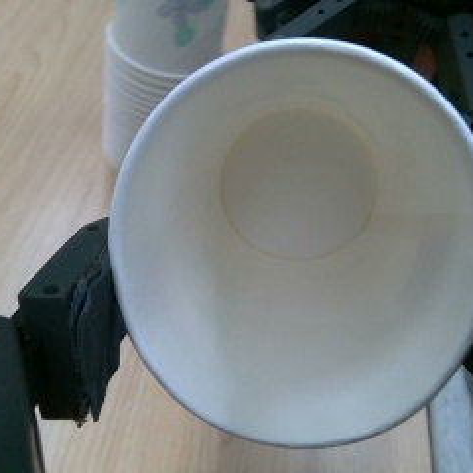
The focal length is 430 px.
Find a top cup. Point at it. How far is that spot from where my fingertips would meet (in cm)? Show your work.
Where the fingertips would meet: pixel (272, 244), depth ≈ 11.2 cm
Top cup: pixel (166, 30), depth ≈ 23.0 cm
Forward = object depth - fingertip depth = 23.0 - 11.2 = 11.8 cm
Right of the fingertips ≈ -4.7 cm
Down from the fingertips ≈ -11.3 cm
Total distance = √(forward² + right² + down²) = √(11.8² + (-4.7)² + (-11.3)²) = 17.0 cm
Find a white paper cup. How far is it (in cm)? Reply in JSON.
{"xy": [306, 223], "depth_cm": 12.7}
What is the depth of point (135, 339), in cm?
8.5
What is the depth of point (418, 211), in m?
0.095
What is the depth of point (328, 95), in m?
0.093
